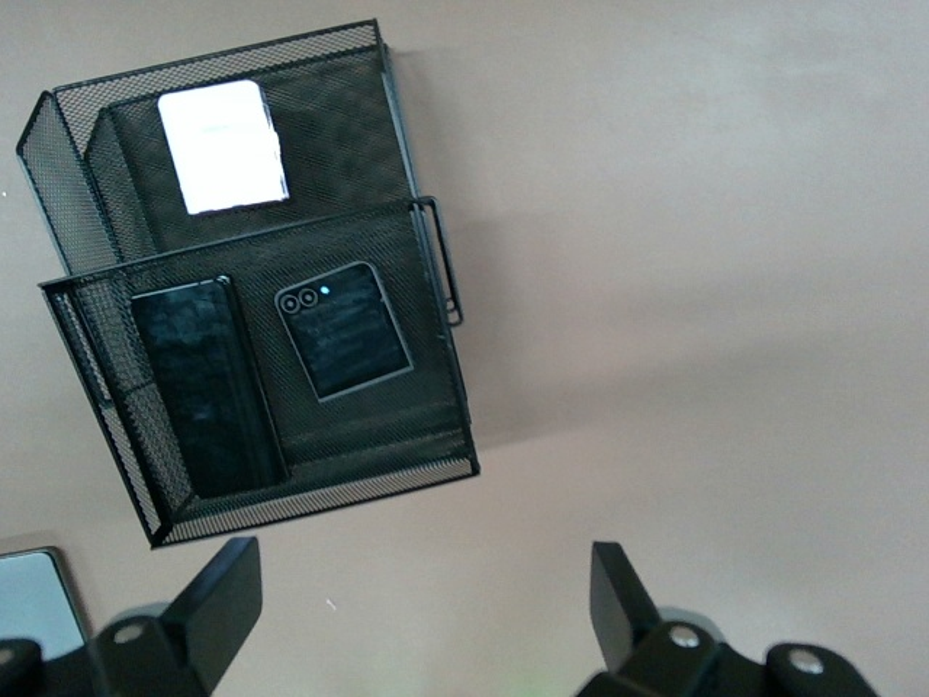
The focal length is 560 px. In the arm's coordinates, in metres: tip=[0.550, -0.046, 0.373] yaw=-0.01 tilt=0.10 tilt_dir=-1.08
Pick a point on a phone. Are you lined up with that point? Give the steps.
Phone: pixel (337, 312)
Where the gripper would land: (432, 335)
Offset right in the image ≈ -0.080 m
Offset up in the image ≈ 0.026 m
Image right, in the arm's axes = (cos(yaw), sin(yaw)) = (cos(-0.01), sin(-0.01)) = (1.000, -0.010)
Image up, in the arm's axes = (-sin(yaw), cos(yaw)) = (0.010, 1.000)
Move = offset right × image right + offset up × image up = -0.080 × (1.000, -0.010) + 0.026 × (0.010, 1.000) = (-0.080, 0.027) m
Goal = tip + move = (0.550, -0.046) + (-0.080, 0.027) = (0.470, -0.019) m
Length of the move = √((-0.080)² + 0.027²) = 0.084 m
Lined up (within 0.02 m)? 0.084 ≥ 0.02, so no
